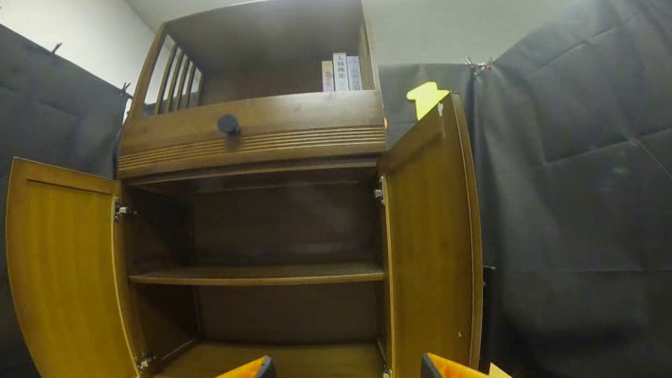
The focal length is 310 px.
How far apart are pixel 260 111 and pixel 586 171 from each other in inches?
30.53

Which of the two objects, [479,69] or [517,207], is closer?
[517,207]

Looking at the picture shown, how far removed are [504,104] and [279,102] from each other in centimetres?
93.5

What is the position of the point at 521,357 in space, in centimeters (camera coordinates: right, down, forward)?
(58.1, 57.5, 66.9)

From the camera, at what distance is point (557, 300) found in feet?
1.954

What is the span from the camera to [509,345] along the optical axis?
0.744 m

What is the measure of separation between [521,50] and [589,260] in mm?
860

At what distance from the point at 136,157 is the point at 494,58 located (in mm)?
1547

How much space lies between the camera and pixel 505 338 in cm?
76.9

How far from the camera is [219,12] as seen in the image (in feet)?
1.804

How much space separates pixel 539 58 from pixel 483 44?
67.2 centimetres

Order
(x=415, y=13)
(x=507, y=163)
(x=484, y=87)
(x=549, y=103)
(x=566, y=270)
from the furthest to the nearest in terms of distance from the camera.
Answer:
(x=415, y=13) → (x=484, y=87) → (x=507, y=163) → (x=549, y=103) → (x=566, y=270)

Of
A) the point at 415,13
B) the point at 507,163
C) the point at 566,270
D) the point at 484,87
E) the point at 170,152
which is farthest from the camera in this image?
the point at 415,13

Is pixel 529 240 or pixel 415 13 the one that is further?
pixel 415 13

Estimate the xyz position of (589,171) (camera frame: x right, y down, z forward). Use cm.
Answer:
(64.5, -7.8, 57.8)

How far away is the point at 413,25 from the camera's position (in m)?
1.449

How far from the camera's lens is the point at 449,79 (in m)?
1.288

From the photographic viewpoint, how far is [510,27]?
4.085 ft

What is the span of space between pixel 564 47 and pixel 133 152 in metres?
1.153

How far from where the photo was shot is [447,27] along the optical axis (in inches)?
55.31

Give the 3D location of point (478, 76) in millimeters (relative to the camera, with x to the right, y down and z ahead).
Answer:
(641, -609, 1202)

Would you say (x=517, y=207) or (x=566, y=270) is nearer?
(x=566, y=270)

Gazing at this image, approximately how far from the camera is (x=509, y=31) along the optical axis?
49.40 inches
